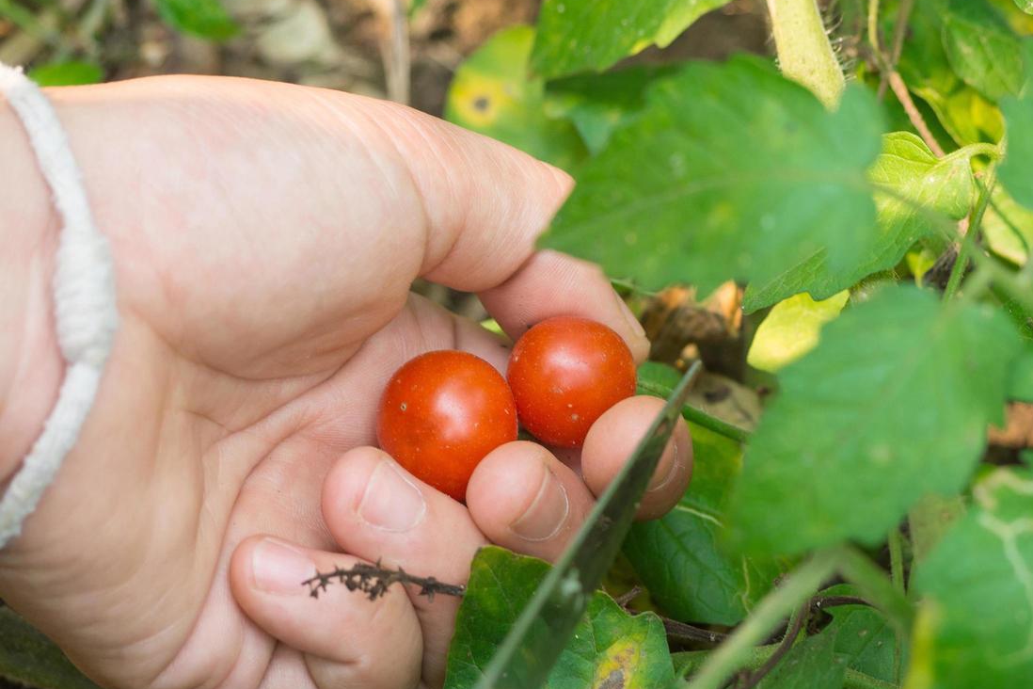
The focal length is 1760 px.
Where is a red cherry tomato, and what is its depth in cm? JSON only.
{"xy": [445, 417], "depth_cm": 30.4}
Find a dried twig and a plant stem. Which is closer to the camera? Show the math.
Dried twig: pixel (379, 581), depth ≈ 28.2 cm
Plant stem: pixel (741, 645), depth ≈ 21.1 cm
Depths: 21.1 < 28.2
Answer: plant stem
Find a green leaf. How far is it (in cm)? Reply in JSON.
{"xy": [724, 184], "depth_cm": 21.1}
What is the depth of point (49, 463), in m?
0.264
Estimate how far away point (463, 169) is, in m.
0.318
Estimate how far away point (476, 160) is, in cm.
32.3
